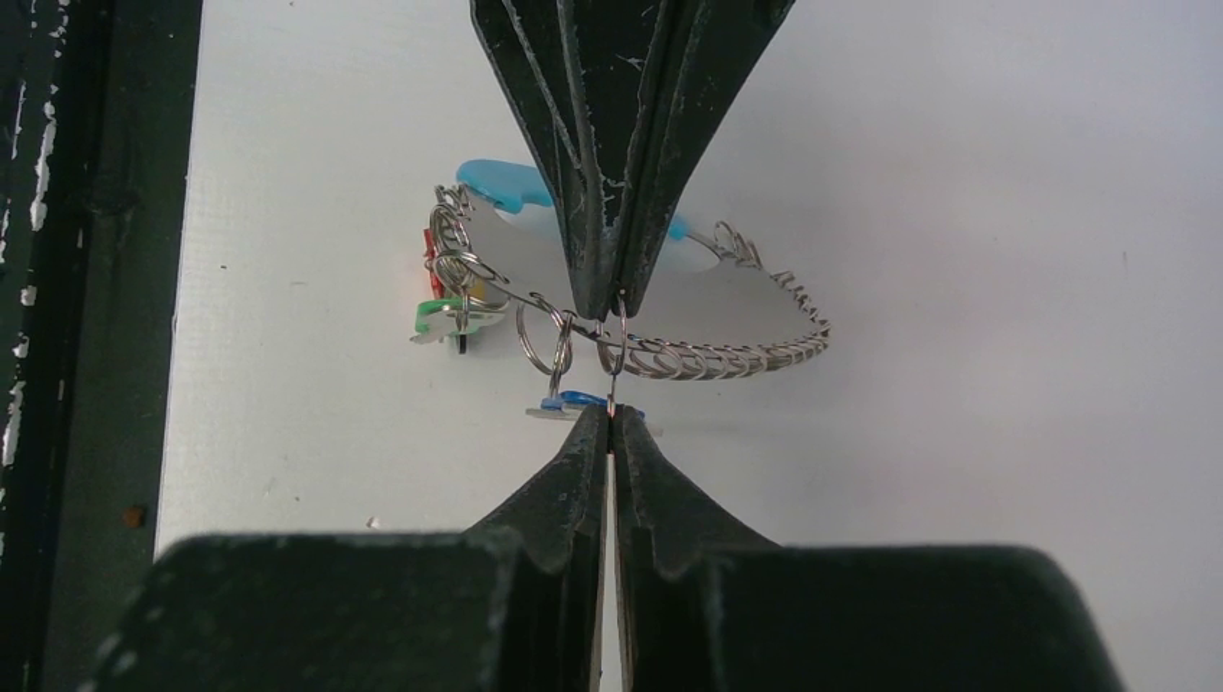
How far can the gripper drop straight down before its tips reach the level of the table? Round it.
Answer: 12 cm
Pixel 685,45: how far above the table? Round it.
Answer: 17 cm
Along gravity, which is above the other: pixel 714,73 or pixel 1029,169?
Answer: pixel 714,73
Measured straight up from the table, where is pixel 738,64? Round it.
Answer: 17 cm
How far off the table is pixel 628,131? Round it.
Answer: 16 cm
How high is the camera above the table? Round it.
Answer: 26 cm
